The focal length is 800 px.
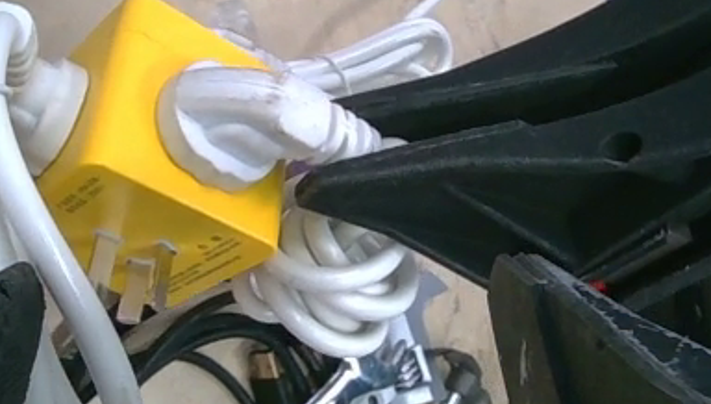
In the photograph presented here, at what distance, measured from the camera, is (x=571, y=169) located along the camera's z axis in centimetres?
19.5

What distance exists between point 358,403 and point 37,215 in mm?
255

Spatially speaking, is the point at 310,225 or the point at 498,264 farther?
the point at 310,225

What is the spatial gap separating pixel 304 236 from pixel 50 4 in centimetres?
17.3

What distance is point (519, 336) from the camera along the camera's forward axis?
144 millimetres

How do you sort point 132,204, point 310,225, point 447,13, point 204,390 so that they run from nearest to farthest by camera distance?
point 132,204 < point 310,225 < point 204,390 < point 447,13

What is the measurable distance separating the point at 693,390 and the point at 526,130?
0.375ft

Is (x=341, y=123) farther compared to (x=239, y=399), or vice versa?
(x=239, y=399)

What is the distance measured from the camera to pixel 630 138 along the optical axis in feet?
0.634

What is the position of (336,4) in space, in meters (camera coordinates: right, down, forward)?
(-0.011, -0.110, 0.437)

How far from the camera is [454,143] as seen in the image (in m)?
0.201

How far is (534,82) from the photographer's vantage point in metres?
0.209

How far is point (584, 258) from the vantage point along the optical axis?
0.222 m

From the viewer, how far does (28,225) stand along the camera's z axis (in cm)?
15.5

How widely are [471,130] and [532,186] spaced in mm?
21

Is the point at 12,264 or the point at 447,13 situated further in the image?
the point at 447,13

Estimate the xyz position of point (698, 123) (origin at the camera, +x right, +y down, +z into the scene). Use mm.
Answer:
(79, -18, 185)

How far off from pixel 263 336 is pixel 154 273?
141 mm

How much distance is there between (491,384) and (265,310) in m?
0.271

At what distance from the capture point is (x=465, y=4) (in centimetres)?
52.4

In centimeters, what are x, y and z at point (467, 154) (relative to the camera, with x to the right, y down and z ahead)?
(2.8, -1.2, 19.9)

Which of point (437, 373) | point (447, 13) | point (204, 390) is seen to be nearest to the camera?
point (204, 390)

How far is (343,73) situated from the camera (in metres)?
0.246
